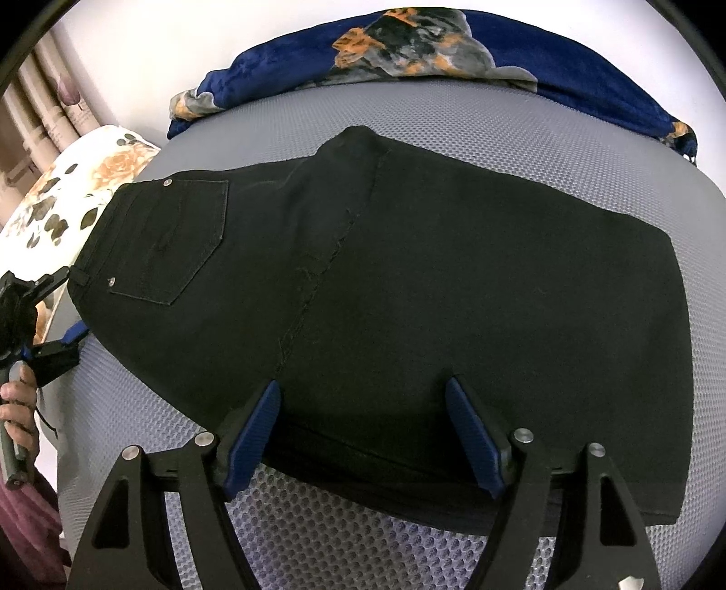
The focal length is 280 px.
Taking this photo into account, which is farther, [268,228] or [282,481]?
[268,228]

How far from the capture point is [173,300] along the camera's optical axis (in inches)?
6.62

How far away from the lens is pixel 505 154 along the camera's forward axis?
192mm

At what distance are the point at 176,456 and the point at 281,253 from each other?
0.130 meters

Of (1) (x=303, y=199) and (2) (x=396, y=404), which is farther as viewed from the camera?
(1) (x=303, y=199)

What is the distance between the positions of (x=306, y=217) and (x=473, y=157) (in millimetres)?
146

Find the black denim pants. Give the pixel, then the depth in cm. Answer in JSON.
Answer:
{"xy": [408, 282], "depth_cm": 14.0}

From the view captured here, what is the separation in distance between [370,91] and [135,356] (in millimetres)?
398

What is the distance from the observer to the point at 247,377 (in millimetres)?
132

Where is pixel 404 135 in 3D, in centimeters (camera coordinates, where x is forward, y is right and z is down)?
(22.5, 4.0, -16.2)

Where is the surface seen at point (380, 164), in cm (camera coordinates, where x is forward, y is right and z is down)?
(18.8, 1.4, -10.7)

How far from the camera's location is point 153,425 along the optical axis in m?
0.140

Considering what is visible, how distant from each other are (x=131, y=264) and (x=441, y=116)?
34.6 cm

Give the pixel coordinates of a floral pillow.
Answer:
[76,191]

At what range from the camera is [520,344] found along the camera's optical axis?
0.376 feet

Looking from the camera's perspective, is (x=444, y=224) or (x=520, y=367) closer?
(x=520, y=367)

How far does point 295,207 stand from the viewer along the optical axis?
0.181 metres

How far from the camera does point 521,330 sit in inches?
4.62

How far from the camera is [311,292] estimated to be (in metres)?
0.148
